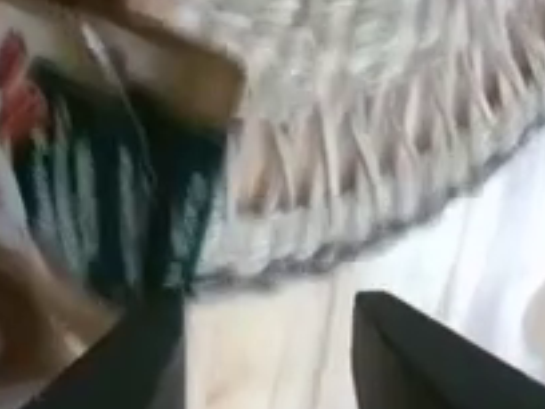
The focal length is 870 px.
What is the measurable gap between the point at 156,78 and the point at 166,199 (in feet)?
0.06

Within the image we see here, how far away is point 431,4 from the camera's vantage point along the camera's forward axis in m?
0.27

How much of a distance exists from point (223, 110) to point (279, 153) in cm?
12.9

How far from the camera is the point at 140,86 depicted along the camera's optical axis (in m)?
0.14

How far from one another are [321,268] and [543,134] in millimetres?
111

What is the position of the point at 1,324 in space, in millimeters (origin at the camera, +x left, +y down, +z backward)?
(54, 24, -169)

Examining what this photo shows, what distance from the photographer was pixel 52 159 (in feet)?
0.46

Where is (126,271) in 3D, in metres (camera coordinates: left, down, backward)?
(0.025, 0.011, -0.144)

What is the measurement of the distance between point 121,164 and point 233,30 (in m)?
0.10

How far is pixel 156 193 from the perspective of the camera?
13.8 centimetres

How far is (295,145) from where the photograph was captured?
265 millimetres

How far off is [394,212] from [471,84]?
5.1 cm

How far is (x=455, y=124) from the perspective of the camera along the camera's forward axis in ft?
1.00

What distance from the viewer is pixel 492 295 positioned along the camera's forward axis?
0.38 m

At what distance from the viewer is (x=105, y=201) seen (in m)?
0.14

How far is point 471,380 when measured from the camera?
3.23 inches

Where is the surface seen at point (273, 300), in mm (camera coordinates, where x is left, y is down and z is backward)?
(1, 32, -298)

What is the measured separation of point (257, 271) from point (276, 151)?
0.04 m
